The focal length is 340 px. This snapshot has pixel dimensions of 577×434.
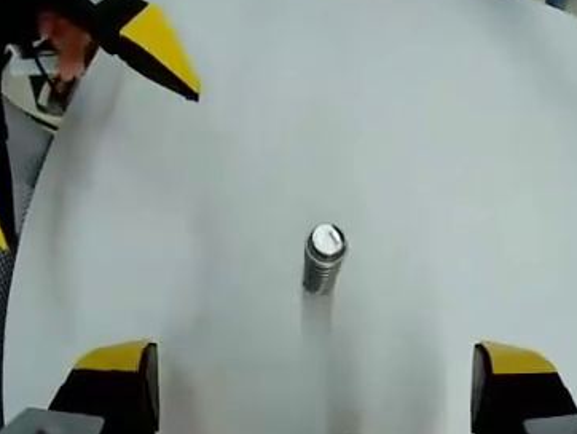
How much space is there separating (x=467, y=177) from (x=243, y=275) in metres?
0.15

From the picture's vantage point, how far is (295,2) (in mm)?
283

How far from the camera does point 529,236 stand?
0.18 metres

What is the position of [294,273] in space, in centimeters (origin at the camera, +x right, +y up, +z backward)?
(0.3, -2.9, -17.1)

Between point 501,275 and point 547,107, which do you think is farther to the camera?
point 547,107

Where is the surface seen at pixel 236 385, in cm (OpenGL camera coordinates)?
(-2.5, -8.1, -14.7)

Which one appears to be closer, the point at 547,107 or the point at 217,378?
the point at 217,378

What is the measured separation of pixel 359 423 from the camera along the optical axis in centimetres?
13.7

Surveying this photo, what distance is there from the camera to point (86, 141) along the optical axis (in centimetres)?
21.3

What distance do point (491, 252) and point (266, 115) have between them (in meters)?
0.17

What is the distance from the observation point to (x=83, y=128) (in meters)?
0.22

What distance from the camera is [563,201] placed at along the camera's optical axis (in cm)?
18.6

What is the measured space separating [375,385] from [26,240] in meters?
0.23

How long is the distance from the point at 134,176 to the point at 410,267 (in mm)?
173

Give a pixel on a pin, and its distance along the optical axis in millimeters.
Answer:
(327, 241), 119 millimeters

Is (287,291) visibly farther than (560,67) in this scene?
No

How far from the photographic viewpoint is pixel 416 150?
0.667 feet

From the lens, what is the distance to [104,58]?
0.844 feet
